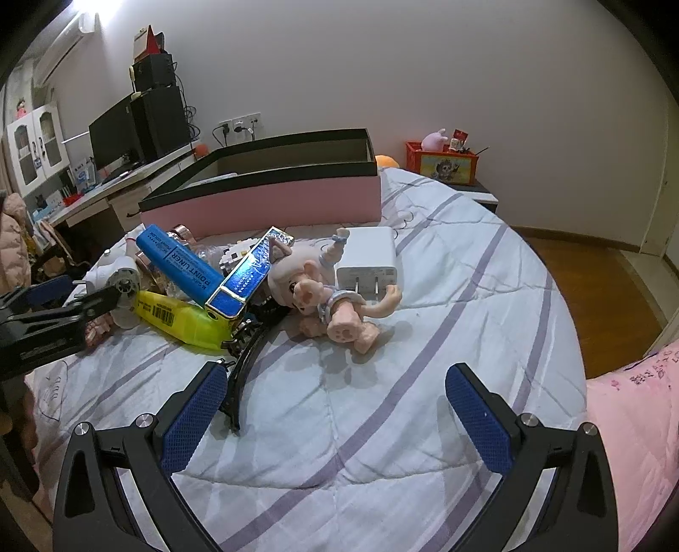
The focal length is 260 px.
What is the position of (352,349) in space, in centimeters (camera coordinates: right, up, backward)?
(1.0, -3.2, -14.0)

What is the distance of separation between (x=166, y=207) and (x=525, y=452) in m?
0.332

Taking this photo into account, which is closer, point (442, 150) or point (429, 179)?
point (429, 179)

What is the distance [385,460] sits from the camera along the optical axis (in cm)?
9.3

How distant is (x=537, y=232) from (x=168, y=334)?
1.986 meters

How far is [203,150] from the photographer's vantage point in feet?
3.598

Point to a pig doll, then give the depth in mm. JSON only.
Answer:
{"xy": [322, 292], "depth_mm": 130}

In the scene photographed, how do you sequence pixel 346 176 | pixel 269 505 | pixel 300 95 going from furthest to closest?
pixel 300 95
pixel 346 176
pixel 269 505

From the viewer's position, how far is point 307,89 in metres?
0.988

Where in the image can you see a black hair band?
(236, 380)

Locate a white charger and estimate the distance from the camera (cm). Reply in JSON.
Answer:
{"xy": [369, 259], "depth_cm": 16.6}

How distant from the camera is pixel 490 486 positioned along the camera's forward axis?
0.072m

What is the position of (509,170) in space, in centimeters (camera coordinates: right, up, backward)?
(101.7, 69.4, -114.6)

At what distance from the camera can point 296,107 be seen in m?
1.056

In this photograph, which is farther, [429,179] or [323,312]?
[429,179]

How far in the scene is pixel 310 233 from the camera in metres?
0.234

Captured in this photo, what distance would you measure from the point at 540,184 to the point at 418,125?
882mm

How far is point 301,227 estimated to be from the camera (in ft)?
0.801

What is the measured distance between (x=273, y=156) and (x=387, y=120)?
98.3 centimetres

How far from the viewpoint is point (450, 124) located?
1.044 metres
